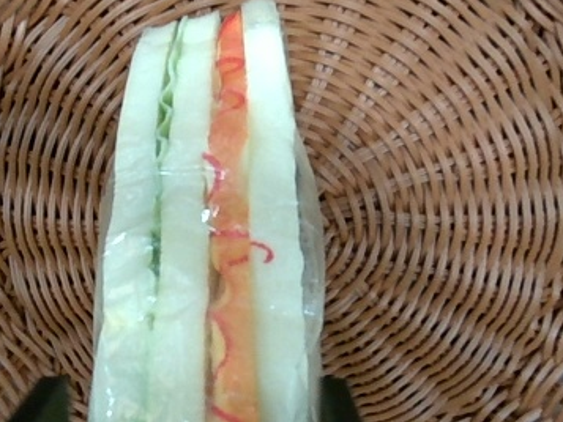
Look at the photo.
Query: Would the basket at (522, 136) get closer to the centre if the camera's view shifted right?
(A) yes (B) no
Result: A
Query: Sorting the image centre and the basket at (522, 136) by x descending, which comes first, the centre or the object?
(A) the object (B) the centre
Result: A
